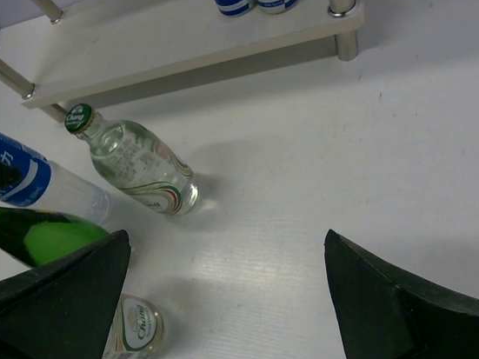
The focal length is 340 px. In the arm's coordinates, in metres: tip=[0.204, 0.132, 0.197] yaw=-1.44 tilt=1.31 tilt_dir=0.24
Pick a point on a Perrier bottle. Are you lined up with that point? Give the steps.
Perrier bottle: at (37, 237)
Where the gripper would land if it went straight down: (314, 297)
Gap right in the picture ~ -0.214 m
Gap up in the picture ~ 0.043 m
Picture right, in the arm's axes = (cos(yaw), sin(yaw)) = (cos(-1.44), sin(-1.44)) = (0.130, -0.991)
Picture up, in the arm's axes = (-sin(yaw), cos(yaw)) = (0.991, 0.130)
Move = gap right * picture right + gap up * picture up = -0.214 * (0.130, -0.991) + 0.043 * (0.991, 0.130) = (0.015, 0.218) m
New position = tip + move = (0.204, 0.132) + (0.015, 0.218) = (0.219, 0.350) m
Length of the move = sqrt(0.015**2 + 0.218**2) = 0.219 m
Lined up (within 0.02 m)? 0.219 >= 0.02, so no
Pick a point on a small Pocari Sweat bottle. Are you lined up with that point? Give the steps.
Small Pocari Sweat bottle: at (48, 187)
Where the gripper would land if it went straight down: (314, 297)
Gap right in the picture ~ -0.259 m
Gap up in the picture ~ 0.113 m
Picture right, in the arm's axes = (cos(yaw), sin(yaw)) = (cos(-1.44), sin(-1.44)) = (0.130, -0.991)
Picture up, in the arm's axes = (-sin(yaw), cos(yaw)) = (0.991, 0.130)
Move = gap right * picture right + gap up * picture up = -0.259 * (0.130, -0.991) + 0.113 * (0.991, 0.130) = (0.078, 0.271) m
New position = tip + move = (0.204, 0.132) + (0.078, 0.271) = (0.282, 0.403) m
Length of the move = sqrt(0.078**2 + 0.271**2) = 0.282 m
Lined up (within 0.02 m)? 0.282 >= 0.02, so no
